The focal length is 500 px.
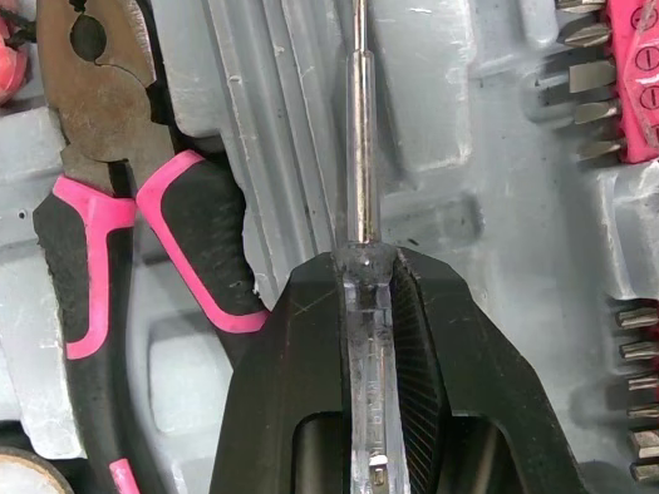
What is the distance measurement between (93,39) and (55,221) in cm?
4.2

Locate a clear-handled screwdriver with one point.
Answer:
(355, 115)

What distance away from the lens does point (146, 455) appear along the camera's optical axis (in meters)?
0.125

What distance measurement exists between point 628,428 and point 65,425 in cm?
13.8

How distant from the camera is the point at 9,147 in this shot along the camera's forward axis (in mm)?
112

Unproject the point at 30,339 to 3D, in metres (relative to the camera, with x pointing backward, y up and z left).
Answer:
(-0.119, -0.023, 0.073)

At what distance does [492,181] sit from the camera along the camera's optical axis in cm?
11.2

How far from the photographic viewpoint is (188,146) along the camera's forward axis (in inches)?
4.36

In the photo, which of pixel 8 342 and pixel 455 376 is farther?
pixel 8 342

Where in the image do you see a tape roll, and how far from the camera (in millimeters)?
(6,492), 132 millimeters

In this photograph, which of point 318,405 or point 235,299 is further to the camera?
point 235,299

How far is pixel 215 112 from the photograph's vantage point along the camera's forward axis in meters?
0.107

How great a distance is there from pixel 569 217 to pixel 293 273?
0.217ft

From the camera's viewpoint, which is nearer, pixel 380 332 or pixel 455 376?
pixel 455 376

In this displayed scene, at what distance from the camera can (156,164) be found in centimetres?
10.9

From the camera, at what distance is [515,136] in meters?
0.109

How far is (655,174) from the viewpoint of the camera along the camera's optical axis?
0.340 feet

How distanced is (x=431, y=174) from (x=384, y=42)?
0.031m

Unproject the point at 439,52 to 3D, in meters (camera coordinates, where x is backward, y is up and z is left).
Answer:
(-0.104, 0.042, -0.024)
